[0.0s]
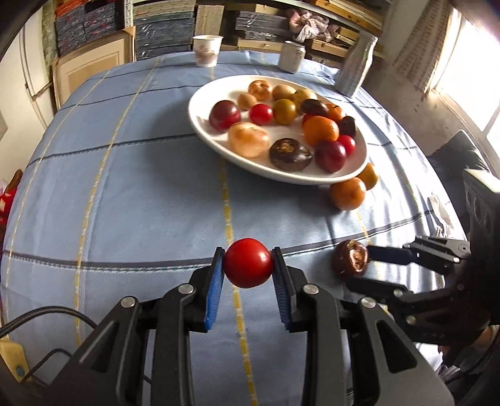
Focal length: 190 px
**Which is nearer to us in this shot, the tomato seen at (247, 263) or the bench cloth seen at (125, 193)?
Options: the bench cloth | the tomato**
the tomato

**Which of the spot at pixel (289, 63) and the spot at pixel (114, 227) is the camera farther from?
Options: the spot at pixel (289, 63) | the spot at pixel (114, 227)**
the spot at pixel (289, 63)

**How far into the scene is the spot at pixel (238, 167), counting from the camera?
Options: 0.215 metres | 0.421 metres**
0.215 metres

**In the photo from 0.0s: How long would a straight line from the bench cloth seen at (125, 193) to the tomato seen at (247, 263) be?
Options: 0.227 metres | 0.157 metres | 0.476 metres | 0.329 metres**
0.157 metres

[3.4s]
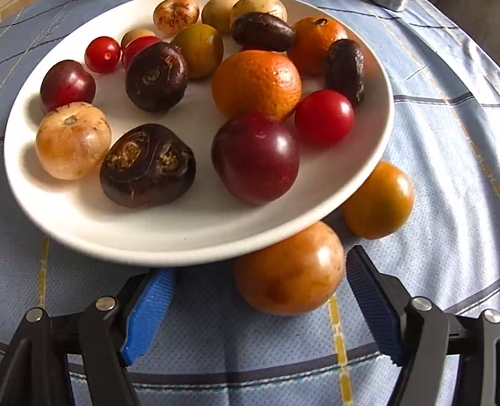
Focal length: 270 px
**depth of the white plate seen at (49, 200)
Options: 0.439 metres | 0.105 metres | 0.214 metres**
0.105 metres

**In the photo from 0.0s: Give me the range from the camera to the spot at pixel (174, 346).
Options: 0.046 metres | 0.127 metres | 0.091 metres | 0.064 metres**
0.046 metres

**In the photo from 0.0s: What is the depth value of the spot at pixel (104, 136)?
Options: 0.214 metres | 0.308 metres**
0.214 metres

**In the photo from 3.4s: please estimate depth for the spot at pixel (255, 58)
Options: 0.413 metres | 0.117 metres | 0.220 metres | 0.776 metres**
0.117 metres

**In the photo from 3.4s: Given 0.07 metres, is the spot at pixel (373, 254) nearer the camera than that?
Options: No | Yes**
No

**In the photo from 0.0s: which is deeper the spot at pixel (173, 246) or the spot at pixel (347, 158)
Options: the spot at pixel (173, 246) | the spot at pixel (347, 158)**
the spot at pixel (347, 158)

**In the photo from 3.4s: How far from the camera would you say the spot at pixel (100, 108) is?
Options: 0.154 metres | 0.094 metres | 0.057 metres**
0.154 metres

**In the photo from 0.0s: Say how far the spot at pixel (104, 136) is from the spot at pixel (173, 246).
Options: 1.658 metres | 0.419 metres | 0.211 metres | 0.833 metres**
0.211 metres

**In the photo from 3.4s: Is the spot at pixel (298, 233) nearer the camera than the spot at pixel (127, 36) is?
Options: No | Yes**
Yes

